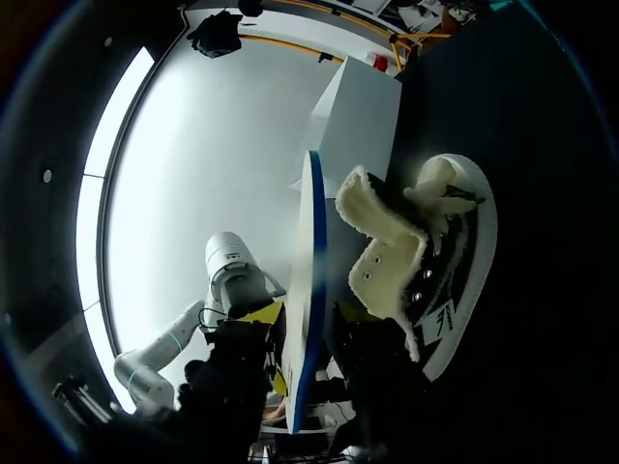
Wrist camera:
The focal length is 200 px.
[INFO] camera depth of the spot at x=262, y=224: 1.51 m
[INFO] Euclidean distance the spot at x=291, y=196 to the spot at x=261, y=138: 0.52 m
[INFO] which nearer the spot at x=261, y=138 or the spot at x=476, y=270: the spot at x=476, y=270
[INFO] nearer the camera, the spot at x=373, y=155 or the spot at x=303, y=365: the spot at x=303, y=365
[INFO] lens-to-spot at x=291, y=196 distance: 1.54 m
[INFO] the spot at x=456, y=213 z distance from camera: 0.13 m
